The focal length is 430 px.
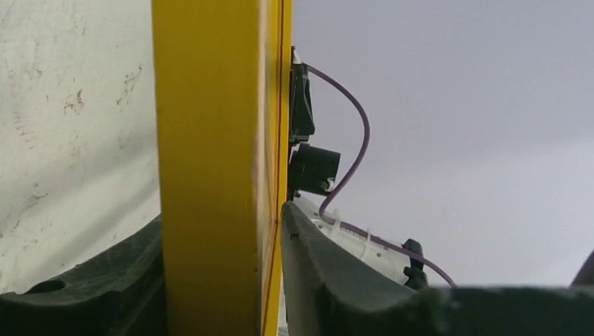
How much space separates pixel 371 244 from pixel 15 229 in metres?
0.441

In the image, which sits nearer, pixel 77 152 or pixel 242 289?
pixel 242 289

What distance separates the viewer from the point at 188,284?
87mm

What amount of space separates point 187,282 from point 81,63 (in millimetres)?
184

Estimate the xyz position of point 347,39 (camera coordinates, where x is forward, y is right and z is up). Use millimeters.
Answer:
(821, 94, 245)

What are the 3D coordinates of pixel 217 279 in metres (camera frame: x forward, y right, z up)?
(0.089, -0.017, -0.024)

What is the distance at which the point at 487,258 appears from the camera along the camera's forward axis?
0.955 metres

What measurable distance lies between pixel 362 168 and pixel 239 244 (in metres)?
0.830

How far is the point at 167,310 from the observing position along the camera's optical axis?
0.286 feet

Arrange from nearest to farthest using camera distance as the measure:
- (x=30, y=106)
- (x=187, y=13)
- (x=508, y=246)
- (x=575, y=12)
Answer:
(x=187, y=13), (x=30, y=106), (x=575, y=12), (x=508, y=246)

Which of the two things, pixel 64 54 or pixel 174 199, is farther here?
pixel 64 54

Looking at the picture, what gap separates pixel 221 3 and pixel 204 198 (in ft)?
0.121

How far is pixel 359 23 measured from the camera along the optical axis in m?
0.809

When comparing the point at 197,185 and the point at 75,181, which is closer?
the point at 197,185

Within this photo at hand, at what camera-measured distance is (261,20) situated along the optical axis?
0.075m

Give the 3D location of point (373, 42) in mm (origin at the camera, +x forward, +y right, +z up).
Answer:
(819, 142, 238)

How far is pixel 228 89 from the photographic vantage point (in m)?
0.077

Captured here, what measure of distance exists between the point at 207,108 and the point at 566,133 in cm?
94.1

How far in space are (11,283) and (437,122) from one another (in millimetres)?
786

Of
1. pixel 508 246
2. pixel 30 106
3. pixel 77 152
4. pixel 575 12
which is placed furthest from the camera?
pixel 508 246

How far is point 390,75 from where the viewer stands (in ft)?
2.750

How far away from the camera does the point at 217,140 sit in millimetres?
80

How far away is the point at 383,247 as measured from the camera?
58.0 centimetres
